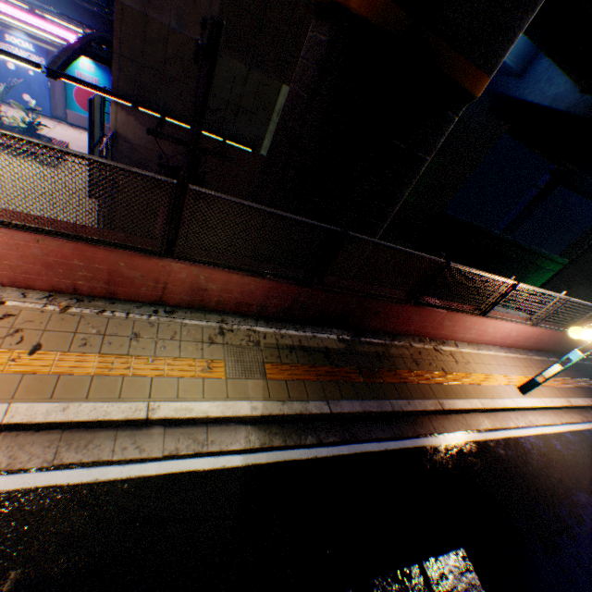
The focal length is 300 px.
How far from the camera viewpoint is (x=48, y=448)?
129 inches

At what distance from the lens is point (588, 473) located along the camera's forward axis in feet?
22.6

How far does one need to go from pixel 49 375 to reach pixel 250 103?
43.3 feet

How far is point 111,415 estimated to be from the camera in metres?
3.57

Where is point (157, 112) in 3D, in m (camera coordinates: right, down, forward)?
(-5.14, -6.82, 10.99)

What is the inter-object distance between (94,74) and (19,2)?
7.52 m

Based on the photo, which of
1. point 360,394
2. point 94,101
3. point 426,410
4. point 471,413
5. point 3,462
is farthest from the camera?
point 94,101

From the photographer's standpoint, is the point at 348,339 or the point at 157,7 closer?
the point at 348,339

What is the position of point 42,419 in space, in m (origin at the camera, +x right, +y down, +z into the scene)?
(-2.80, 1.36, 3.27)

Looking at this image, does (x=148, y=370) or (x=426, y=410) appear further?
(x=426, y=410)

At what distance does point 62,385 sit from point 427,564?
5283mm

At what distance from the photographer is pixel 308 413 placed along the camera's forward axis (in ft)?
15.5

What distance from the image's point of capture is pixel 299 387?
5.03 m

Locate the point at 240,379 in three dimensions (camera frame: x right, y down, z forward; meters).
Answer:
(-0.88, 1.32, 4.66)

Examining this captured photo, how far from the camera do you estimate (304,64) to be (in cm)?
525

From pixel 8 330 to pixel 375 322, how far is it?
20.7 ft

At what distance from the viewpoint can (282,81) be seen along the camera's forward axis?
1260 cm

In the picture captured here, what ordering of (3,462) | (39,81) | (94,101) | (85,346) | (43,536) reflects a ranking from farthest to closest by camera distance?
1. (39,81)
2. (94,101)
3. (85,346)
4. (3,462)
5. (43,536)

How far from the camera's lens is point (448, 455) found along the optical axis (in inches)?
218

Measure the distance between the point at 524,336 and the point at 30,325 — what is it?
1192 cm

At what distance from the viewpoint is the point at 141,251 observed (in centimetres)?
423

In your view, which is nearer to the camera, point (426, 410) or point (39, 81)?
point (426, 410)

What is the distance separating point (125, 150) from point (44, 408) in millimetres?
13167
